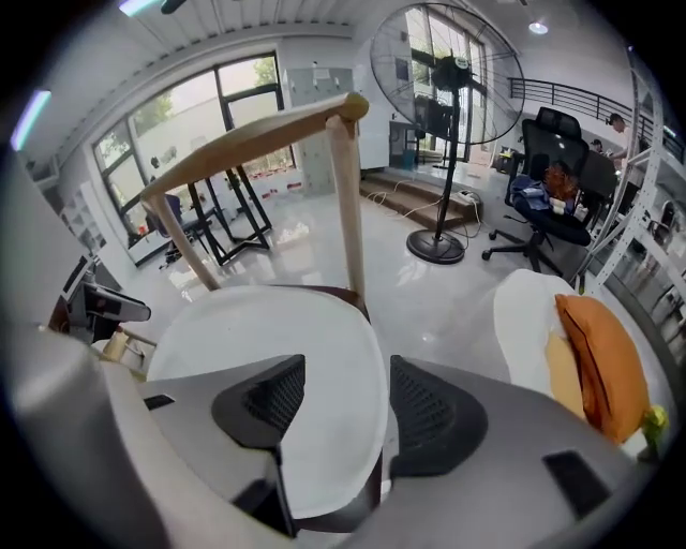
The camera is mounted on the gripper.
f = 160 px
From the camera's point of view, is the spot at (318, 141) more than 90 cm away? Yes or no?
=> yes
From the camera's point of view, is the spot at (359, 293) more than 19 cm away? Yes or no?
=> yes
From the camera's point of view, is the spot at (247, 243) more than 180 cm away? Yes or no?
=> no
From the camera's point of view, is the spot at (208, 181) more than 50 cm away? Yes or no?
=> yes
